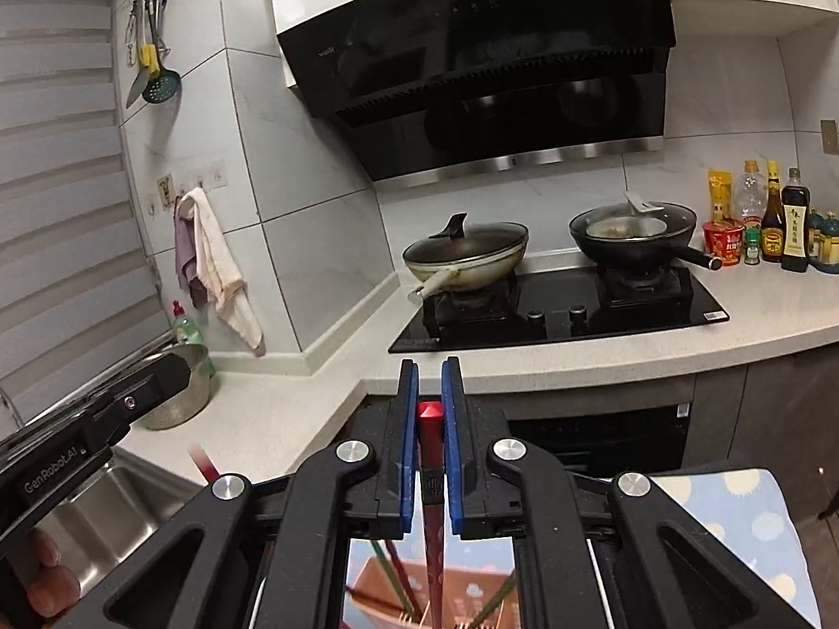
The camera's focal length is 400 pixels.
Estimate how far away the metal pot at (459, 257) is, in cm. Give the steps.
True size ≈ 29.8 cm
Edge pixels: (406, 263), (528, 239)
Apparent size = √((528 − 406)² + (263 − 239)²) = 124 px
Depth = focal length × true size / apparent size = 400 × 29.8 / 124 = 96.1 cm
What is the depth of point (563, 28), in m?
0.696
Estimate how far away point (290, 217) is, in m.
0.878
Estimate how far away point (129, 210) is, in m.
0.879
